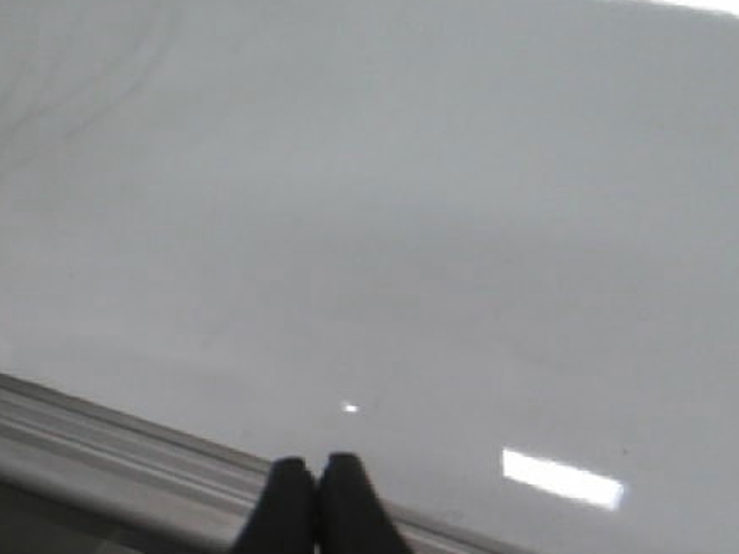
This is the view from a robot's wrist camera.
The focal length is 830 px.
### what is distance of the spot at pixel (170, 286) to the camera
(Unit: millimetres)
171 millimetres

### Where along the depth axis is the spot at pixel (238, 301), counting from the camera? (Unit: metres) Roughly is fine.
0.17 metres

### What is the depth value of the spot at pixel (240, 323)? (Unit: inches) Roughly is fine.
7 inches

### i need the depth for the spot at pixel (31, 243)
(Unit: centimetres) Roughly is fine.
17 centimetres

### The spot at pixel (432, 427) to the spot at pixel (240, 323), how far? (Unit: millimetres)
44 millimetres

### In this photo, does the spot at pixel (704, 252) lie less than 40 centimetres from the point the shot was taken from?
Yes

